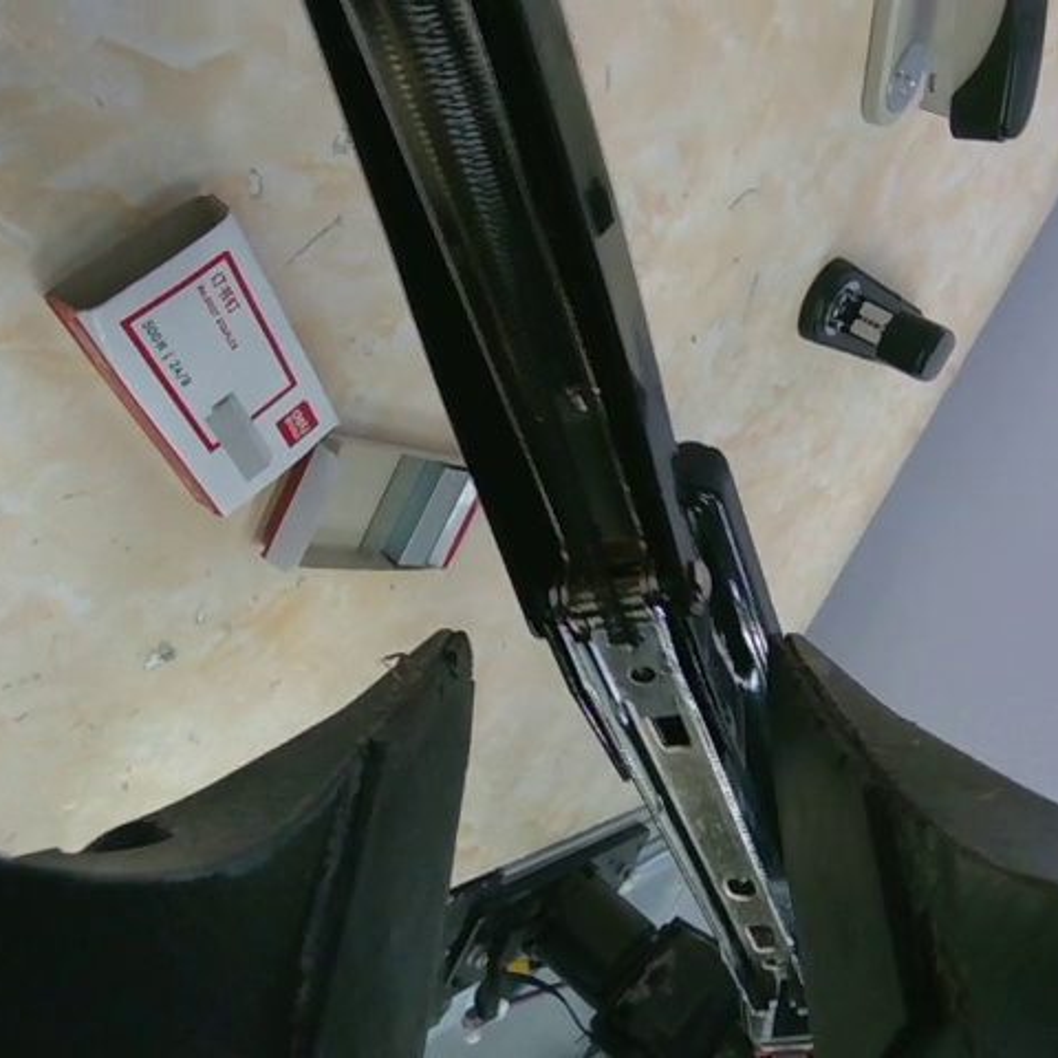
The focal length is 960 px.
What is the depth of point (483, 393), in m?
0.113
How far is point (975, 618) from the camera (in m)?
0.782
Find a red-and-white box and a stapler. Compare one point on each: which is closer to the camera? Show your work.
Red-and-white box: pixel (170, 309), depth ~ 19.4 cm
Stapler: pixel (955, 49), depth ~ 36.2 cm
Compare the depths: 19.4 < 36.2
Closer: red-and-white box
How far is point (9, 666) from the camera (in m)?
0.225
